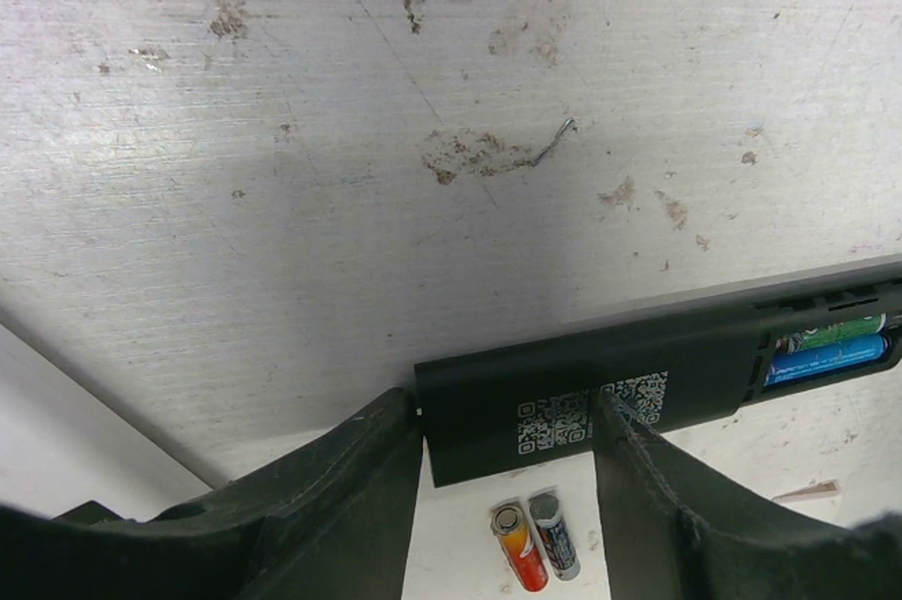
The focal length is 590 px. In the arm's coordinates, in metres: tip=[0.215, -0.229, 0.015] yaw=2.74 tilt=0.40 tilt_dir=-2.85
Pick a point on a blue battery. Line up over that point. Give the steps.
Blue battery: pixel (809, 362)
Spot straight below the gripper: (503, 401)
Offset right in the image ≈ 0.091 m
Offset up in the image ≈ -0.006 m, ignoring height (the point only appears above the landing spot because of the viewpoint)
Image right, in the arm's axes = (cos(yaw), sin(yaw)) = (cos(2.74), sin(2.74)) = (-0.920, 0.391)
Image up, in the arm's axes = (-sin(yaw), cos(yaw)) = (-0.391, -0.920)
Move = offset right * image right + offset up * image up = 0.091 * (-0.920, 0.391) + (-0.006) * (-0.391, -0.920) = (-0.081, 0.041) m
Goal = tip + move = (0.215, -0.229) + (-0.081, 0.041) = (0.134, -0.188) m
Length of the move = sqrt((-0.081)^2 + 0.041^2) = 0.091 m
Lined up before moving (within 0.02 m)? 0.091 >= 0.02, so no
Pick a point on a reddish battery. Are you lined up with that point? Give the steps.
Reddish battery: pixel (508, 518)
Spot straight below the gripper: (503, 401)
Offset right in the image ≈ 0.001 m
Offset up in the image ≈ -0.057 m
Image right, in the arm's axes = (cos(yaw), sin(yaw)) = (cos(2.74), sin(2.74)) = (-0.920, 0.391)
Image up, in the arm's axes = (-sin(yaw), cos(yaw)) = (-0.391, -0.920)
Move = offset right * image right + offset up * image up = 0.001 * (-0.920, 0.391) + (-0.057) * (-0.391, -0.920) = (0.021, 0.053) m
Goal = tip + move = (0.215, -0.229) + (0.021, 0.053) = (0.236, -0.176) m
Length of the move = sqrt(0.021^2 + 0.053^2) = 0.057 m
Lined up (within 0.02 m)? 0.057 >= 0.02, so no
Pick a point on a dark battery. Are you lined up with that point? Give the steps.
Dark battery: pixel (545, 501)
Spot straight below the gripper: (503, 401)
Offset right in the image ≈ 0.015 m
Offset up in the image ≈ -0.056 m
Image right, in the arm's axes = (cos(yaw), sin(yaw)) = (cos(2.74), sin(2.74)) = (-0.920, 0.391)
Image up, in the arm's axes = (-sin(yaw), cos(yaw)) = (-0.391, -0.920)
Move = offset right * image right + offset up * image up = 0.015 * (-0.920, 0.391) + (-0.056) * (-0.391, -0.920) = (0.008, 0.057) m
Goal = tip + move = (0.215, -0.229) + (0.008, 0.057) = (0.223, -0.172) m
Length of the move = sqrt(0.008^2 + 0.057^2) = 0.058 m
Lined up (within 0.02 m)? 0.058 >= 0.02, so no
